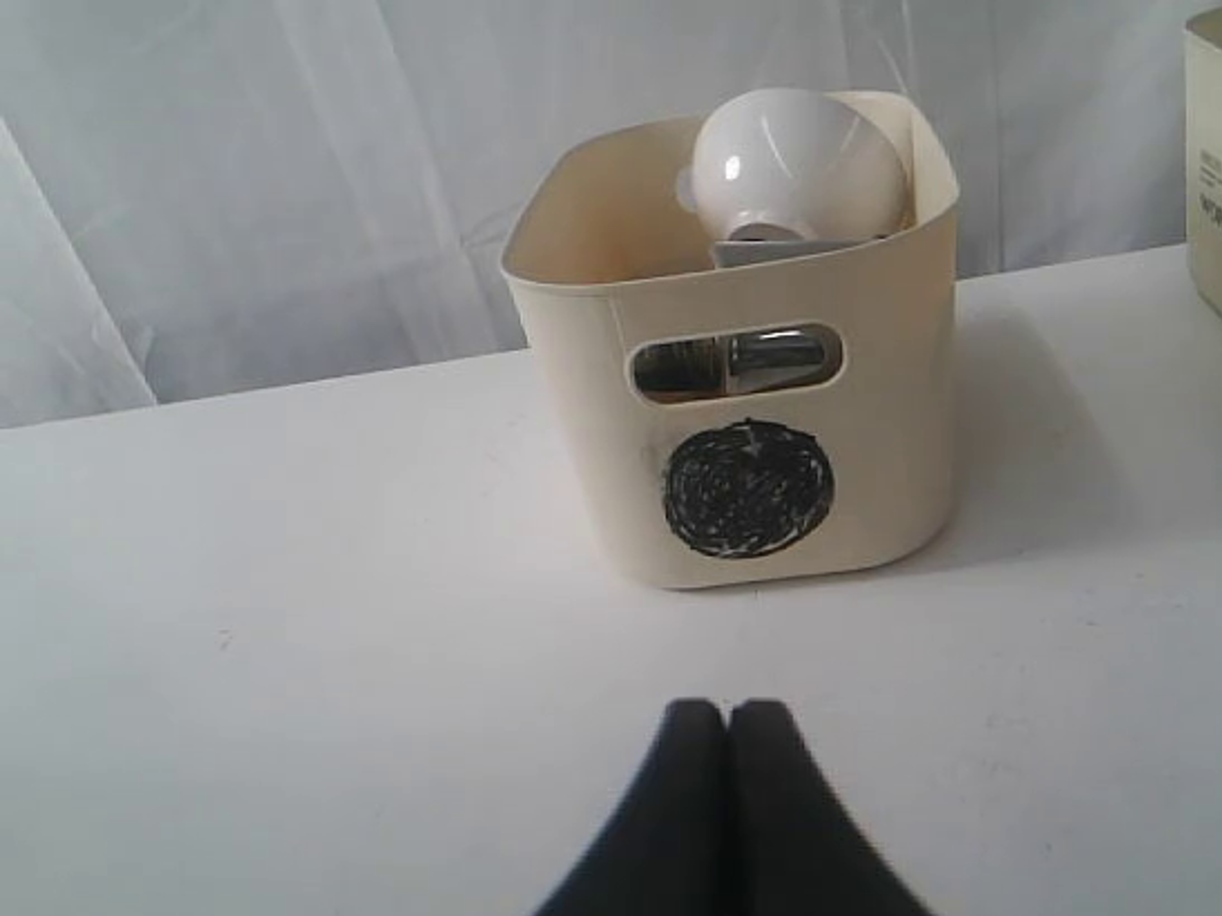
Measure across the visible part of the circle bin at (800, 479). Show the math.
Physical size ≈ 15.4 cm
Edge pixels: (545, 378), (951, 315)
Size in pixels = √((951 − 545)² + (378 − 315)²) = 411 px
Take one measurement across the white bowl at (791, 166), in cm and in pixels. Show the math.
Physical size ≈ 10.2 cm
Edge pixels: (693, 165), (901, 165)
Size in pixels = 901 − 693 = 208 px
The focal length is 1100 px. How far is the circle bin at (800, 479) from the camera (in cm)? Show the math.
Distance = focal length × physical size / size in pixels = 1100 × 15.4 / 411 = 41.2 cm
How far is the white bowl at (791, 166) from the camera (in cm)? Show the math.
Distance = focal length × physical size / size in pixels = 1100 × 10.2 / 208 = 53.9 cm
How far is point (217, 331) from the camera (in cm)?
80.4
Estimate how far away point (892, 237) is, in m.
0.367
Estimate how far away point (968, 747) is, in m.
0.360
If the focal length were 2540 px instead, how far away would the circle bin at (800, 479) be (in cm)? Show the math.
Distance = focal length × physical size / size in pixels = 2540 × 15.4 / 411 = 95.2 cm
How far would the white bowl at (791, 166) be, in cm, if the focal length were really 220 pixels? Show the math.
Distance = focal length × physical size / size in pixels = 220 × 10.2 / 208 = 10.8 cm
